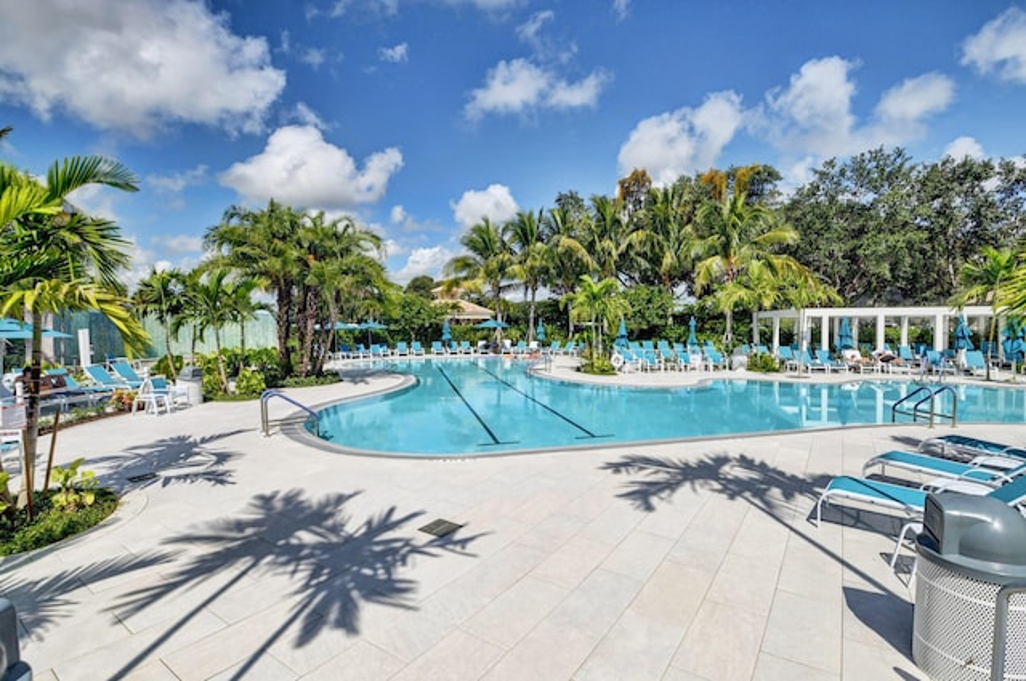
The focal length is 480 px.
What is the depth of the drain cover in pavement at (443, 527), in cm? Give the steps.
Endpoints: (418, 530), (463, 525)
Actual size ≈ 41.0 cm
Apparent size = √((463 - 418)² + (530 - 525)²) = 45 px
Depth = focal length × actual size / apparent size = 480 × 41.0 / 45 = 437.3 cm
